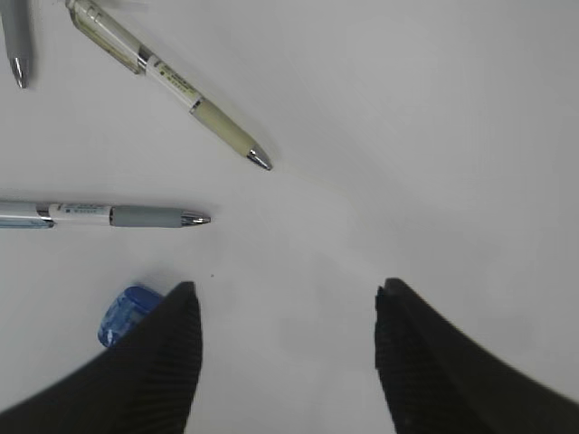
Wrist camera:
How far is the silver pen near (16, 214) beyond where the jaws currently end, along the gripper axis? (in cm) 12.8 cm.
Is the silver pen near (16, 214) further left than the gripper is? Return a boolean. True
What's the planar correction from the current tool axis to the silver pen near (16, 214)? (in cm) Left by 14.8 cm; down by 3.7 cm.
